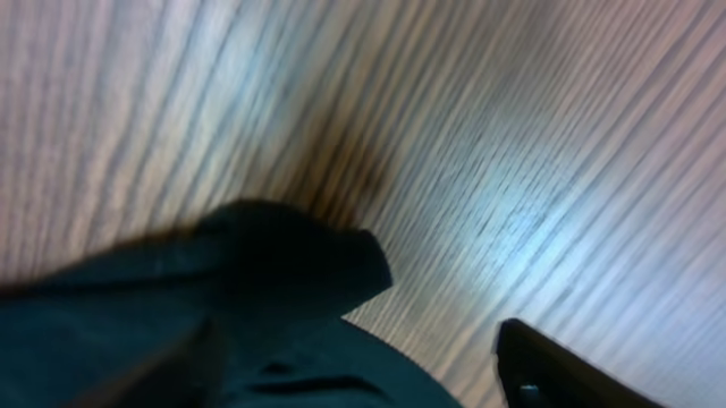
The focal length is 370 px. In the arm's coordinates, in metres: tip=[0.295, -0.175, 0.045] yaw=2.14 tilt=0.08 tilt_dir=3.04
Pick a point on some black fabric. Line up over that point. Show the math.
Black fabric: pixel (111, 345)
Spot straight below the gripper: (353, 244)
Error right in the picture: about -0.099 m
Error up in the picture: about -0.043 m
Picture right, in the arm's axes = (cos(yaw), sin(yaw)) = (cos(2.14), sin(2.14)) = (-0.539, 0.842)
Picture up, in the arm's axes = (-sin(yaw), cos(yaw)) = (-0.842, -0.539)
Move = error right * picture right + error up * picture up = -0.099 * (-0.539, 0.842) + (-0.043) * (-0.842, -0.539) = (0.090, -0.060) m
Target = tip + move = (0.295, -0.175) + (0.090, -0.060) = (0.385, -0.235) m
Length of the move = sqrt(0.090^2 + (-0.060)^2) = 0.108 m
Lined up to begin with (within 0.02 m)? 0.108 >= 0.02, so no
